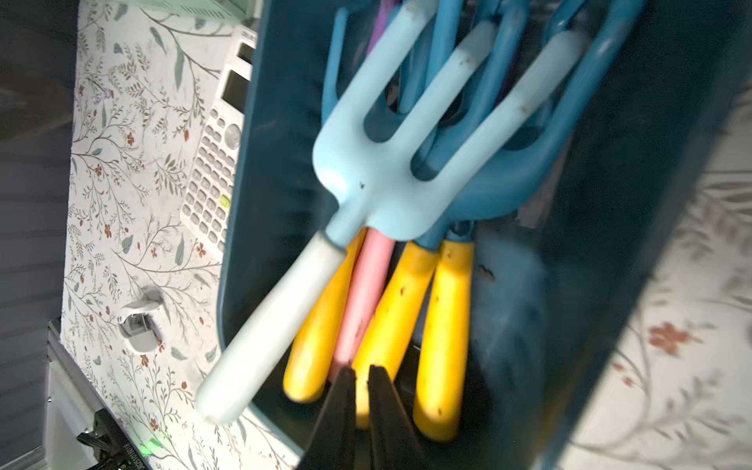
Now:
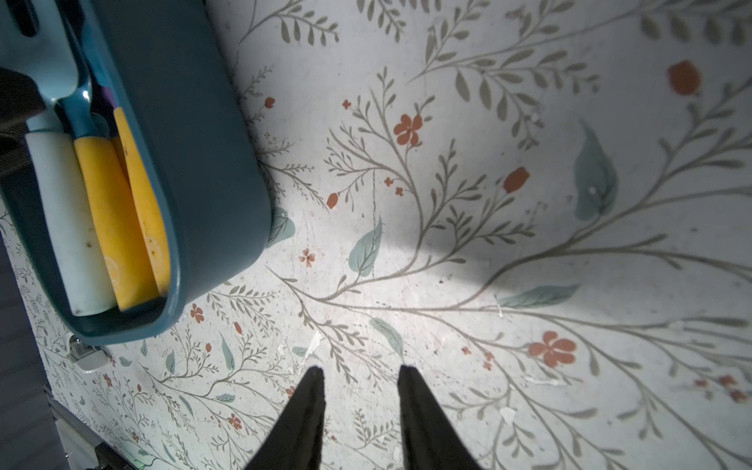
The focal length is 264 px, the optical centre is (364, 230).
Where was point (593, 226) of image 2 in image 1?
out of view
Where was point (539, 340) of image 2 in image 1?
out of view
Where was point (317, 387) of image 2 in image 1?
on the gripper
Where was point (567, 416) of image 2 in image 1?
out of view
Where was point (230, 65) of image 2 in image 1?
hidden
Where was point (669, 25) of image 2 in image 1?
out of view
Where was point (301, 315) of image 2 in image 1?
hidden
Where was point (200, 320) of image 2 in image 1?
hidden
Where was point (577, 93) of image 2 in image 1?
out of view
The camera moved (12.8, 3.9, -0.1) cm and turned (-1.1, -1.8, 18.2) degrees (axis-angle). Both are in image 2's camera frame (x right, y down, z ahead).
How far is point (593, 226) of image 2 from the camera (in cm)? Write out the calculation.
In image 1: out of view, so can't triangulate
Estimated depth ~ 9.9 cm
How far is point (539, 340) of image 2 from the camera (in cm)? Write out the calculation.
In image 1: out of view, so can't triangulate
Estimated depth ~ 11.6 cm
